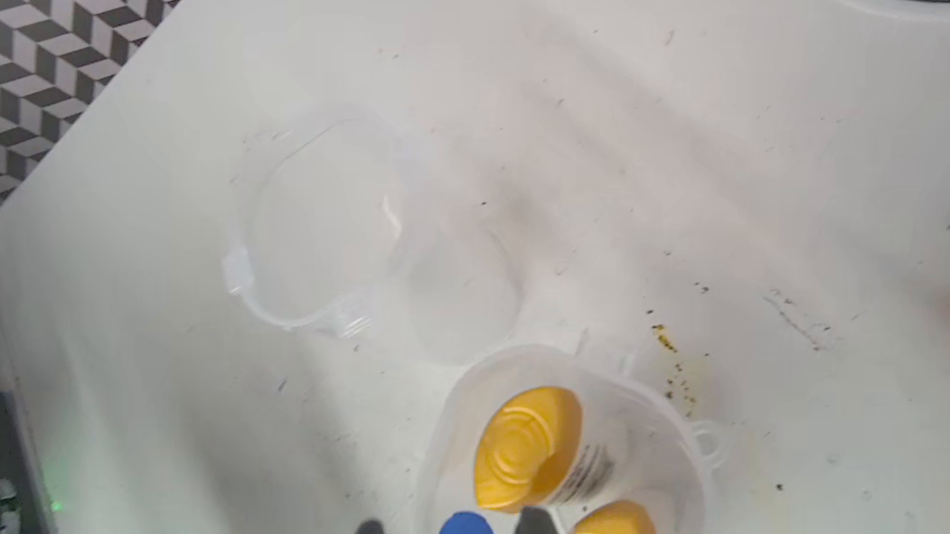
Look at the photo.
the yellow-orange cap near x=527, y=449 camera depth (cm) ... 18
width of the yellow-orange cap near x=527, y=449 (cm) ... 3
